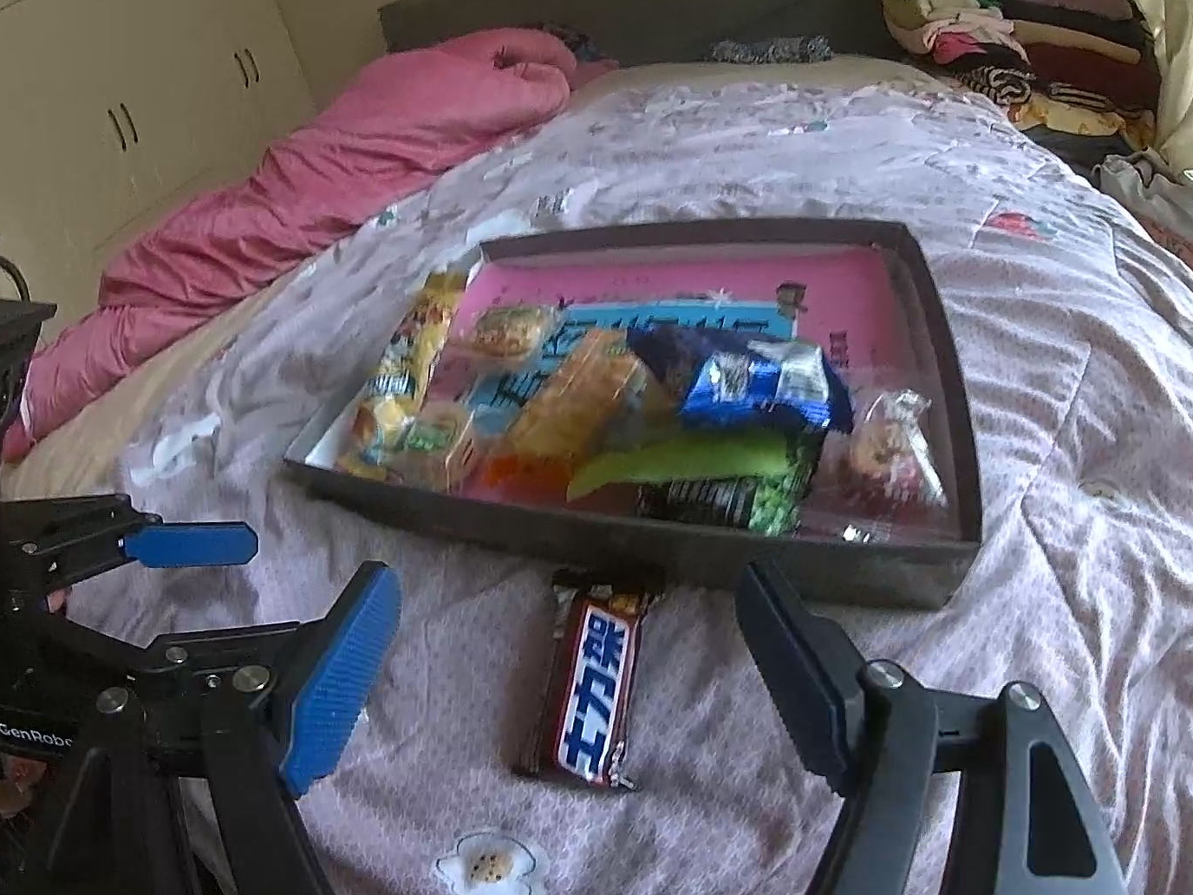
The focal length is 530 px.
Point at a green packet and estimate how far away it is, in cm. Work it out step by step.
Location: (714, 454)
Endpoints: (577, 471), (789, 448)
Size in the image = sqrt((789 - 577)^2 + (471 - 448)^2) = 213 px
Real size: about 7.4 cm
Distance = focal length * real size / size in the image = 530 * 7.4 / 213 = 18.4 cm
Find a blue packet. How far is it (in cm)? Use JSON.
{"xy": [724, 376], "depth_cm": 15.3}
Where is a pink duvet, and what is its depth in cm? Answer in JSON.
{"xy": [415, 114], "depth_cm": 69.3}
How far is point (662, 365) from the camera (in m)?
0.190
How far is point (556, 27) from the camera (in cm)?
154.9
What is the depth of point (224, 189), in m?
0.692
